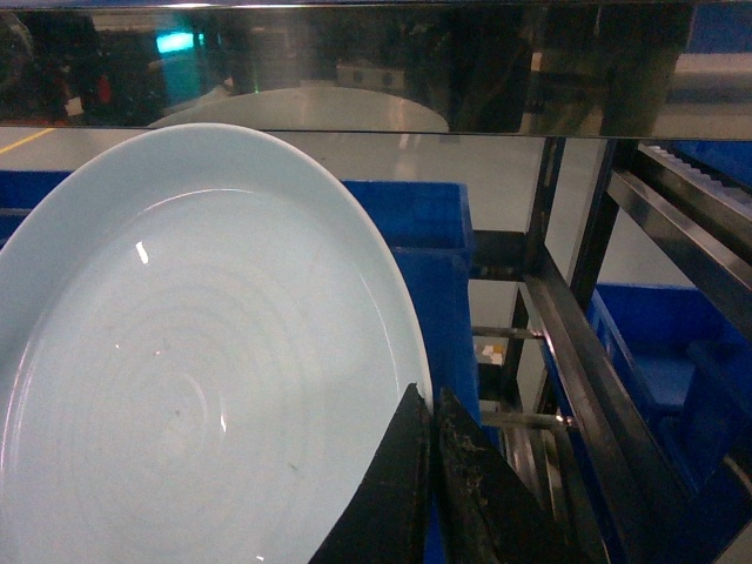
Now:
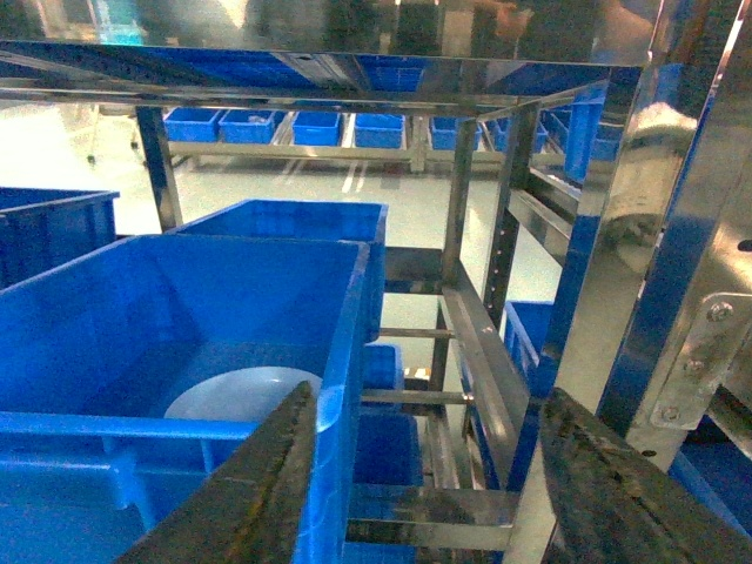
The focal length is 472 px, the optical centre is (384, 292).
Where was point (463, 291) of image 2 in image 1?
[548, 280]
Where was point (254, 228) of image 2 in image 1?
hidden
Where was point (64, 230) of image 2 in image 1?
hidden
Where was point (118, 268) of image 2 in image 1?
hidden
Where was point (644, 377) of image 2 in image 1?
out of view
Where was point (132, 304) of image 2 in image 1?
hidden
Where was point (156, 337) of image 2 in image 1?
hidden
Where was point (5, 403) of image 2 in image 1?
hidden
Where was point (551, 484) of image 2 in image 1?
on the gripper
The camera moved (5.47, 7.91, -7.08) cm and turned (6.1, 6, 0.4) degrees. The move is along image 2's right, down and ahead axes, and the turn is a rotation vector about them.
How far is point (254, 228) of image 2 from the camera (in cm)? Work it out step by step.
Match in image 1: hidden, so can't triangulate
Depth ~ 106.3 cm
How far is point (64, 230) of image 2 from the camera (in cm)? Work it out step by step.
Match in image 1: hidden, so can't triangulate
Depth ~ 91.6 cm
